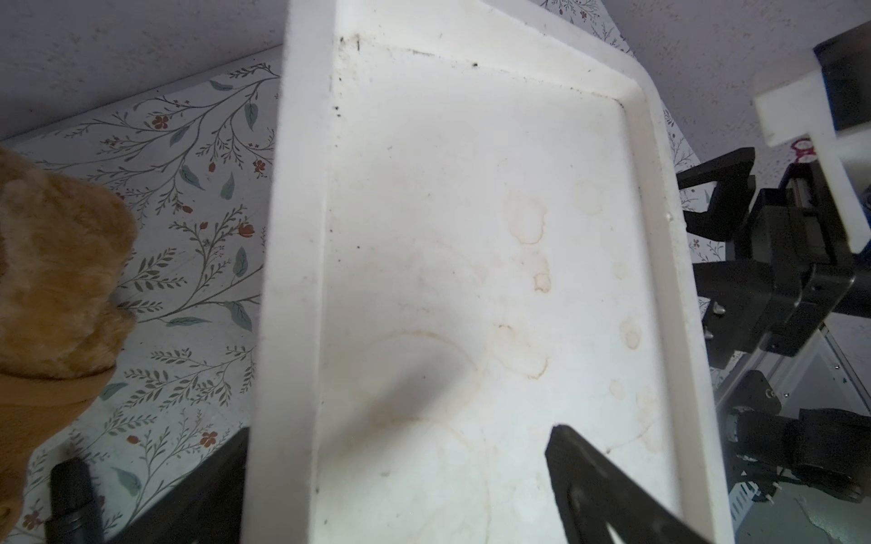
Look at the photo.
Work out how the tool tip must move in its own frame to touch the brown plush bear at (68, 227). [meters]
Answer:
left: 0.228, up: 0.021 and forward: 0.127
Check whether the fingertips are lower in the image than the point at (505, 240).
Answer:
yep
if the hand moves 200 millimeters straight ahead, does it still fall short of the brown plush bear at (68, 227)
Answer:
nope
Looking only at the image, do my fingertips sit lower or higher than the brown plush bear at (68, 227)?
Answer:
lower
